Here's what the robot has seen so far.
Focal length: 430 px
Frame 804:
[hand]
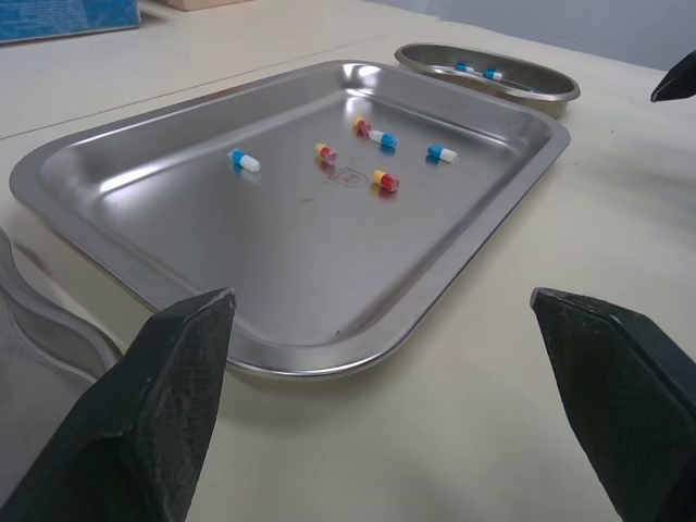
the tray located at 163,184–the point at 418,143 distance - 180mm
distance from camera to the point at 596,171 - 313mm
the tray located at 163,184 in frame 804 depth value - 243mm
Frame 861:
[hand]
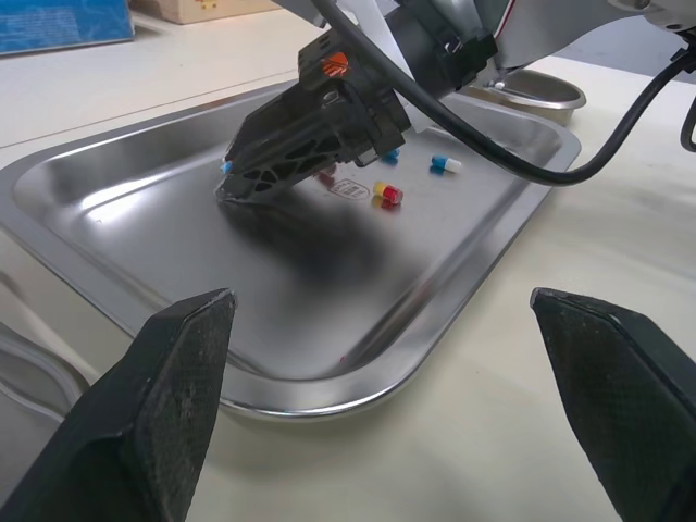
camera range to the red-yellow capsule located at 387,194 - 244mm
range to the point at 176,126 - 257mm
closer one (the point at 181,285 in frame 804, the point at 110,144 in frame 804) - the point at 181,285 in frame 804
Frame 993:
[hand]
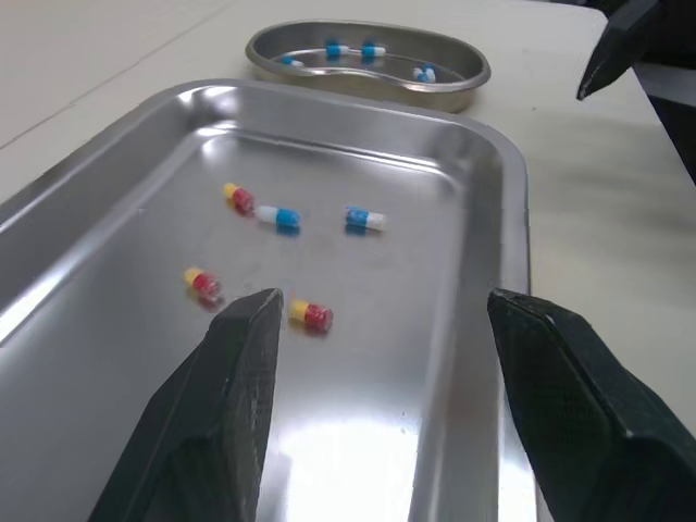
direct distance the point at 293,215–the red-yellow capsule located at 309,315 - 61mm
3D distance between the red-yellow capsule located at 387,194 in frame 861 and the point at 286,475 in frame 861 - 164mm
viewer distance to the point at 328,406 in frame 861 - 113mm
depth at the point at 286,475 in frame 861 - 117mm
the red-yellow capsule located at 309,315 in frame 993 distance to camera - 166mm
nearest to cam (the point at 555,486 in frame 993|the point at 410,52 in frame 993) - the point at 555,486 in frame 993
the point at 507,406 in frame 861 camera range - 145mm
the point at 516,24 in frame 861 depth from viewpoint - 179mm
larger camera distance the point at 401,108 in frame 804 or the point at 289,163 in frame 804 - the point at 401,108 in frame 804
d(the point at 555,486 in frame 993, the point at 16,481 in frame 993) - 145mm
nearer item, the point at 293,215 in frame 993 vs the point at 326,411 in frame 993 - the point at 326,411 in frame 993
